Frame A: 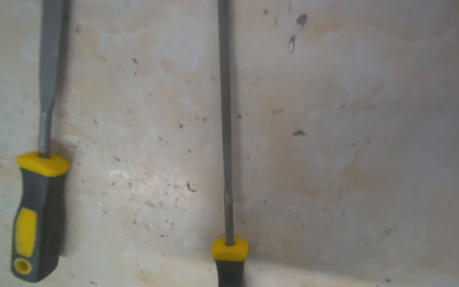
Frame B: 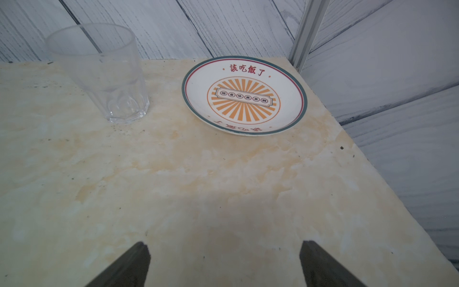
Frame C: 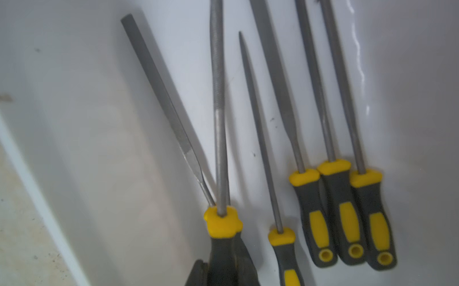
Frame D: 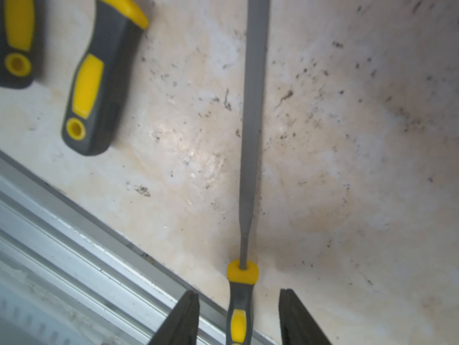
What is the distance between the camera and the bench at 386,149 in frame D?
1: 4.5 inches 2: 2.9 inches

2: 2.9 inches

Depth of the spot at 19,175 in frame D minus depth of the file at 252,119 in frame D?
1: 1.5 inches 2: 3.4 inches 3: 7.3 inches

1: 1.5 inches

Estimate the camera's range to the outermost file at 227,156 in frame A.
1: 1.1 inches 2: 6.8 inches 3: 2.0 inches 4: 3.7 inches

4: 3.7 inches

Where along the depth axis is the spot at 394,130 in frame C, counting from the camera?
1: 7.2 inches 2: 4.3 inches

2: 4.3 inches

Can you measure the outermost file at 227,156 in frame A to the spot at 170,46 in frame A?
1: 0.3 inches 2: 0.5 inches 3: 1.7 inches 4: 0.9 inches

3: 1.7 inches

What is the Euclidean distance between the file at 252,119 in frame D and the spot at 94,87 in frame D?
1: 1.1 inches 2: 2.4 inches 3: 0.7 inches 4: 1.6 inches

2: 2.4 inches

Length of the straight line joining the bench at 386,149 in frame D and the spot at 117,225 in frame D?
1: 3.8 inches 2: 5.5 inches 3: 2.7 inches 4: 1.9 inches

2: 5.5 inches

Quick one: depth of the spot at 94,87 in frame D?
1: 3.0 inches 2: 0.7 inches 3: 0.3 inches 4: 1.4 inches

1: 3.0 inches

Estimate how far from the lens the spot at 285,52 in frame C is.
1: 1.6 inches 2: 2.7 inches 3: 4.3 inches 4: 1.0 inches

3: 4.3 inches

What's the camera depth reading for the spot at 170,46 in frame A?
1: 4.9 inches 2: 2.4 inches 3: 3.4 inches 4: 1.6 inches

3: 3.4 inches

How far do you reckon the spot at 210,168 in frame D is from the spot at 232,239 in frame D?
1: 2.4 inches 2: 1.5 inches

2: 1.5 inches

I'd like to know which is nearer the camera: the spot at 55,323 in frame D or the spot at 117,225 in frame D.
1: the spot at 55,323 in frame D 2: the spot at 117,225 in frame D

2: the spot at 117,225 in frame D

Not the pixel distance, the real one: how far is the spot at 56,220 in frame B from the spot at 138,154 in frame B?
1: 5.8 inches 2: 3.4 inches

2: 3.4 inches

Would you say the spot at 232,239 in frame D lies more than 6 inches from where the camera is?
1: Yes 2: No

2: No

